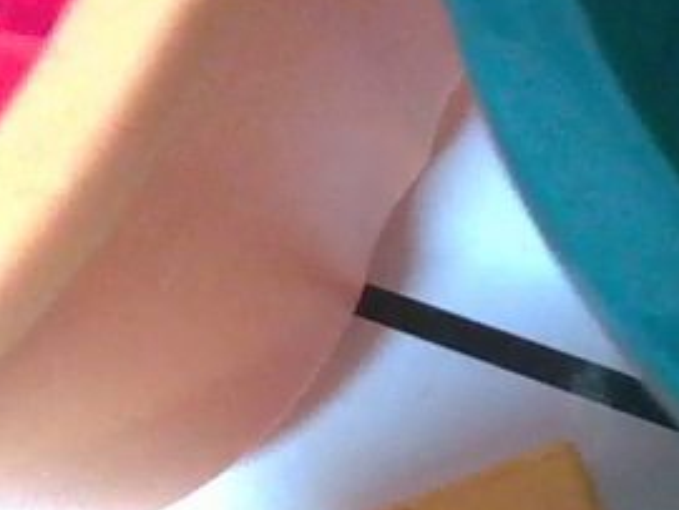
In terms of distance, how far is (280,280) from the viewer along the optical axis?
8.1cm

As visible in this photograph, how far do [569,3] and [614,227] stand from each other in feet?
0.035

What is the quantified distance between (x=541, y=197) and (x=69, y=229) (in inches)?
0.88

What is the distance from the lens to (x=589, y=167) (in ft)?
0.137

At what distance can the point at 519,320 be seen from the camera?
4.19 inches

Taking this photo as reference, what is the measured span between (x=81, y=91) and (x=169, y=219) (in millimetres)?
12

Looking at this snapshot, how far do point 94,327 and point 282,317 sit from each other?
0.027 meters

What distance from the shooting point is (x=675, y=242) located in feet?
0.130

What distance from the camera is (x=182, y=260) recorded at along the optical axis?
0.212 ft

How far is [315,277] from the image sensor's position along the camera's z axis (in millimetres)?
88

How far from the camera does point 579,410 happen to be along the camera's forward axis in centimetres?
10.1

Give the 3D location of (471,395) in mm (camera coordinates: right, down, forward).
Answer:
(14, 15, 105)

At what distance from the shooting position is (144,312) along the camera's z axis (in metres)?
0.065

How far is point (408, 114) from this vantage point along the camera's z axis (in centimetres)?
9.3

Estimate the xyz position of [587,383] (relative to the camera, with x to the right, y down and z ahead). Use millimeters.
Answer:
(26, 13, 101)

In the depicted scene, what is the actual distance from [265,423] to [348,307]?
0.014 meters

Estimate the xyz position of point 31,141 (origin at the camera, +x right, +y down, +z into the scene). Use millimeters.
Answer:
(-14, -5, 49)
